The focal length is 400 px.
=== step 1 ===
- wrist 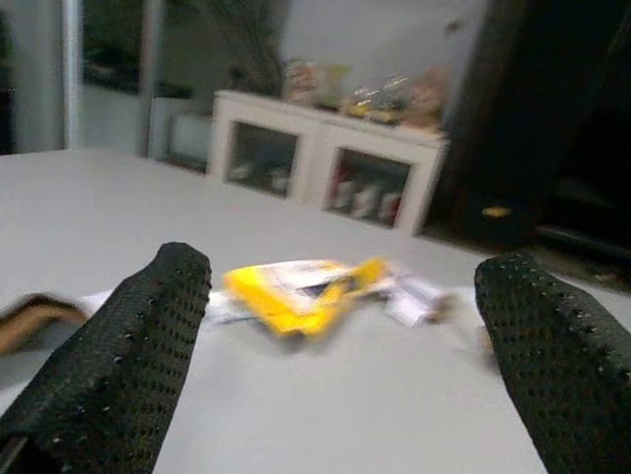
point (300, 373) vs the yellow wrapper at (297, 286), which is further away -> yellow wrapper at (297, 286)
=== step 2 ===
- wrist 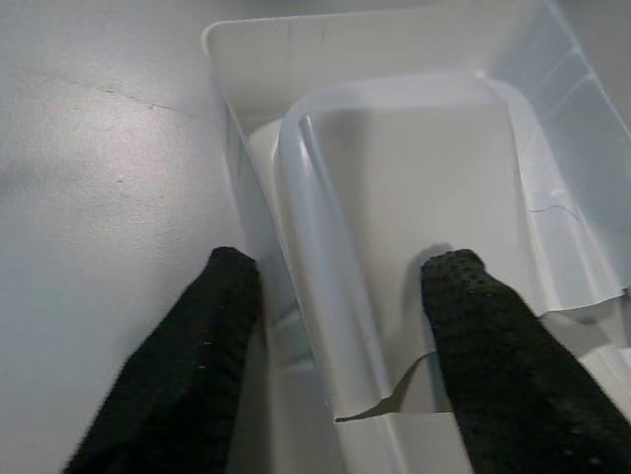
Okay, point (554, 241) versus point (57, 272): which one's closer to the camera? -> point (57, 272)
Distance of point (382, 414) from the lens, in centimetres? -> 8.4
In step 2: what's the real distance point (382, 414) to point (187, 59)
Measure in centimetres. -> 11.1
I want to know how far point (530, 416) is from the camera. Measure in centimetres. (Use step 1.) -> 7.8
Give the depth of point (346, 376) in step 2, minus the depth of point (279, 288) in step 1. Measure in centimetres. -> -37.9
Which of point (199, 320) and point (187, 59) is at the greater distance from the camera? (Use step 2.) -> point (187, 59)
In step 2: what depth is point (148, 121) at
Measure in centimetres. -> 11.0
